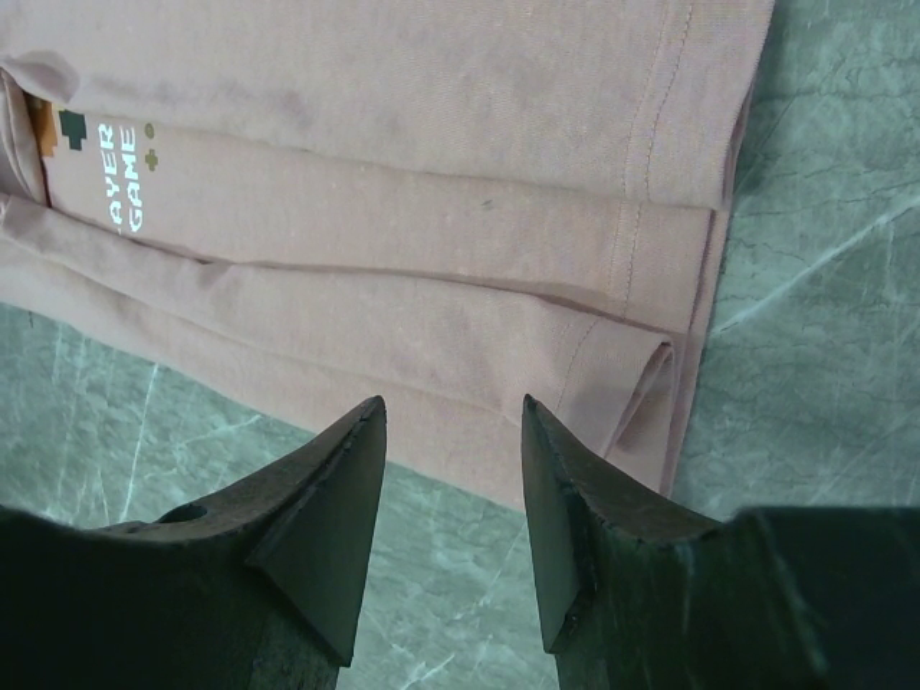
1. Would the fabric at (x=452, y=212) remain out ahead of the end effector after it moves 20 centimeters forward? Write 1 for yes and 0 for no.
0
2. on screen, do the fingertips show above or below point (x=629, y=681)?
above
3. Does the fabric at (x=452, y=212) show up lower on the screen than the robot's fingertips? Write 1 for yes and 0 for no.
0
